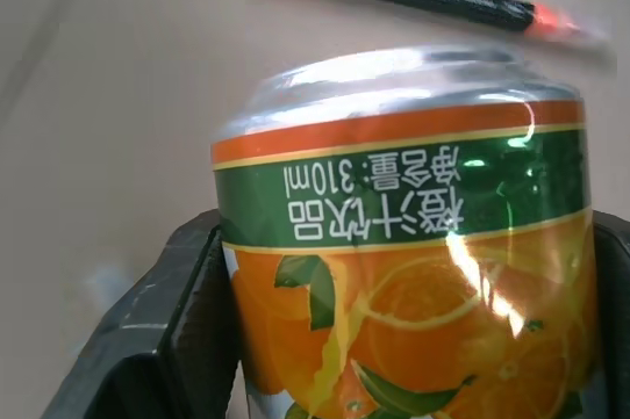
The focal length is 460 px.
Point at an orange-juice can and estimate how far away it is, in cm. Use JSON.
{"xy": [408, 261], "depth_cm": 6.0}
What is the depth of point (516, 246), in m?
0.062
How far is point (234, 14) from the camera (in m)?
0.164
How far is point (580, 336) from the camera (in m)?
0.065
